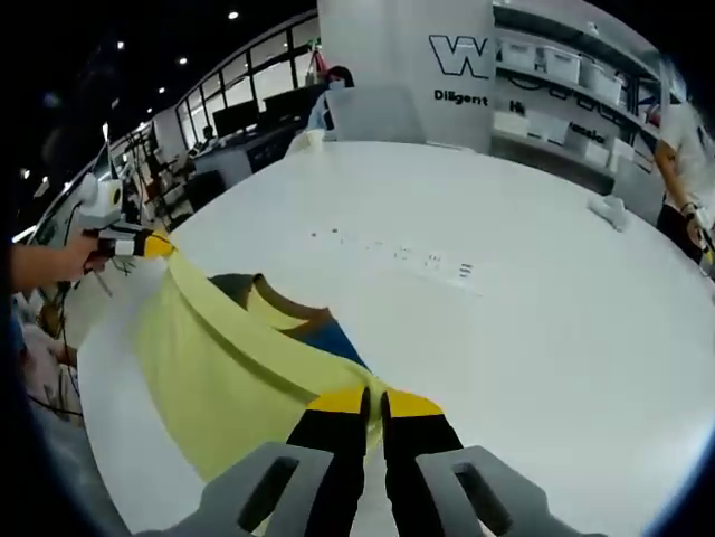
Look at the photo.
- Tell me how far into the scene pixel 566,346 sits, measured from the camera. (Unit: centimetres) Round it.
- Approx. 18 cm
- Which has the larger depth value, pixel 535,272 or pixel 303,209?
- Pixel 303,209
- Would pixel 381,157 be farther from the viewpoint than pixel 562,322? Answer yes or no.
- Yes
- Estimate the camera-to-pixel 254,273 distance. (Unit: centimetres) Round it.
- Approx. 31 cm
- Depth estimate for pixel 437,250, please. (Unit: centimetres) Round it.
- Approx. 31 cm
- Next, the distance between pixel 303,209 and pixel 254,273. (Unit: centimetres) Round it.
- Approx. 17 cm
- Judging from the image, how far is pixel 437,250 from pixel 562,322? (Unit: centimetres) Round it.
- Approx. 19 cm
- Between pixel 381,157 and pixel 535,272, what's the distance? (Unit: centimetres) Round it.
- Approx. 54 cm
